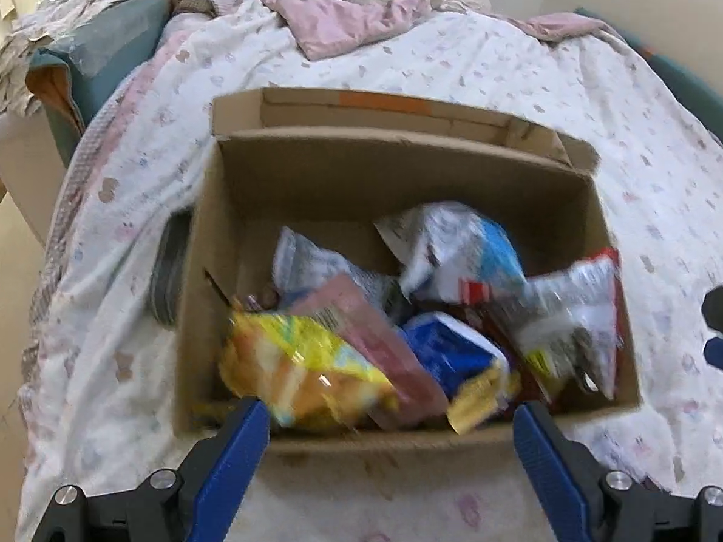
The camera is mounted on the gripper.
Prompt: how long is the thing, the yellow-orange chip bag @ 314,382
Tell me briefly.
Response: 3.0 in, roughly.

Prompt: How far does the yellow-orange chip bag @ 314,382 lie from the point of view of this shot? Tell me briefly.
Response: Somewhere near 7.1 in.

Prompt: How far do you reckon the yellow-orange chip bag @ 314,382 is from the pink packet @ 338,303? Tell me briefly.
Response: Straight line: 2.1 in.

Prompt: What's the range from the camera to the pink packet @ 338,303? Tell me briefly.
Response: Estimated at 8.4 in.

